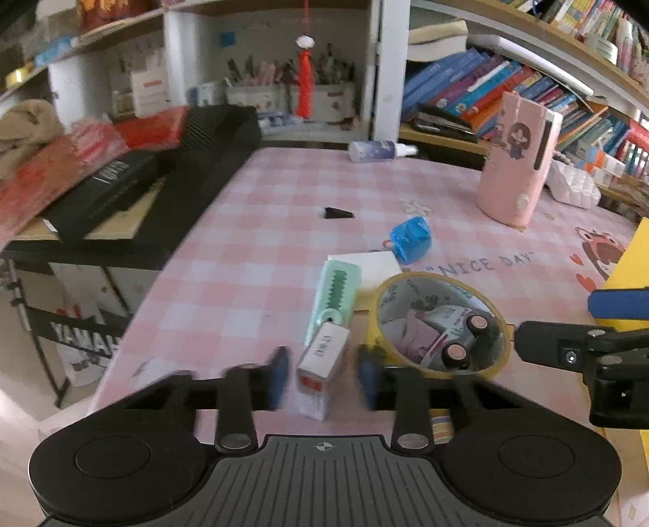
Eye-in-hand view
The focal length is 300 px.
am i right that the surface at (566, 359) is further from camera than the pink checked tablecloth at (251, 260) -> no
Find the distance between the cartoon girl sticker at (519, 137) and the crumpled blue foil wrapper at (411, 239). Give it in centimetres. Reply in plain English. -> Straight-line distance, the cartoon girl sticker at (519, 137) to the crumpled blue foil wrapper at (411, 239): 20.4 centimetres.
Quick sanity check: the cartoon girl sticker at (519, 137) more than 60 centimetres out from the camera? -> no
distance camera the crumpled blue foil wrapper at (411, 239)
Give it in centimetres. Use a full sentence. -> The camera's distance to the crumpled blue foil wrapper at (411, 239) comes out to 24.5 centimetres.
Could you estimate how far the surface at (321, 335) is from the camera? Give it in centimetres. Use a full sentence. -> The distance between the lens and the surface at (321, 335) is 14.4 centimetres.
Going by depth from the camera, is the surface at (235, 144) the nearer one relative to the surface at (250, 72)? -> yes
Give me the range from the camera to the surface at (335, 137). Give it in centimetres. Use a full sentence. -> The range from the camera to the surface at (335, 137) is 55.6 centimetres.
